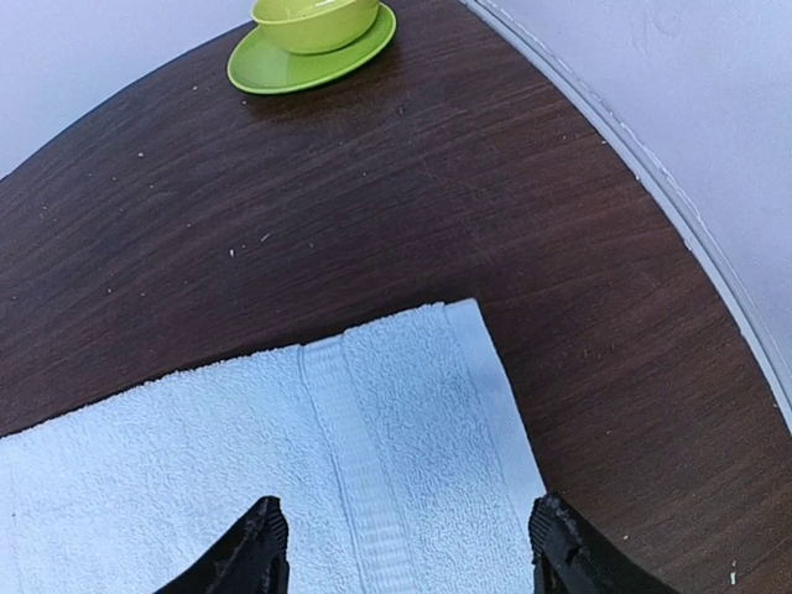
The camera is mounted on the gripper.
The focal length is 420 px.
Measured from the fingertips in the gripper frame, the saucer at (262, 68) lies 5 inches to the left, 5 inches up and 12 inches forward.
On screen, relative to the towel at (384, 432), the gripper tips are lower.
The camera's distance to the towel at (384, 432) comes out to 7 inches.
